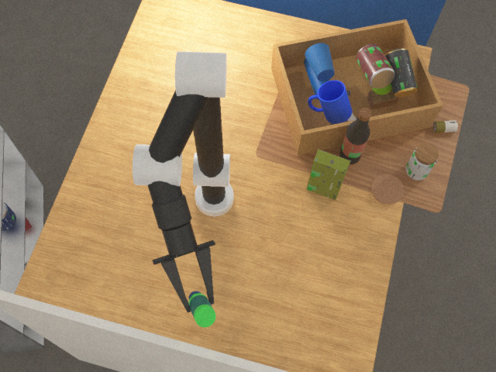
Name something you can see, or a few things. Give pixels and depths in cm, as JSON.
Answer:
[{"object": "mug", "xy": [334, 108], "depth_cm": 168.3}]

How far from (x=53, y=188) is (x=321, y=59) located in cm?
139.6

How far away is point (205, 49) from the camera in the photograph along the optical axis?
1.898 m

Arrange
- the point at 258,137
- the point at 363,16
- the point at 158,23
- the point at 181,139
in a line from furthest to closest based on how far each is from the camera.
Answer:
the point at 363,16 > the point at 158,23 > the point at 258,137 > the point at 181,139

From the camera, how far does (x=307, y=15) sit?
218.4cm

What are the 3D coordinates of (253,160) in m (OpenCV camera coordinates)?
(0.014, -0.073, 1.746)

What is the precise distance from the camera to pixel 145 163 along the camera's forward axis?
118.0 centimetres

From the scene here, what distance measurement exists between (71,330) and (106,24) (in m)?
1.806

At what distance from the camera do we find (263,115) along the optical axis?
1.805 meters

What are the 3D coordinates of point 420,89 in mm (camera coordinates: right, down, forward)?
(496, -278, 1784)

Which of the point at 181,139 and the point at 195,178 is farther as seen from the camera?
the point at 195,178

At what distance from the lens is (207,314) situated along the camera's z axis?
4.008 ft

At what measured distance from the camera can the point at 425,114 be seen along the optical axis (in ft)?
5.606

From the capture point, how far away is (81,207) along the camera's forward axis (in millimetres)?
1680

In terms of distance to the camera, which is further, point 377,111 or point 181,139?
point 377,111

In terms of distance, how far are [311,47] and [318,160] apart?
367 mm

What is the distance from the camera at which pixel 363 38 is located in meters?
1.822

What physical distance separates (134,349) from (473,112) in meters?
1.922
